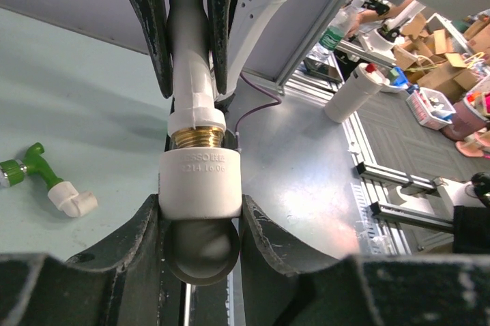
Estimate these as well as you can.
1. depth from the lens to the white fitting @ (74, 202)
437 millimetres
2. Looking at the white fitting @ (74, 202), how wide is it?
38 millimetres
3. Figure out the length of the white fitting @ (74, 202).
68 millimetres
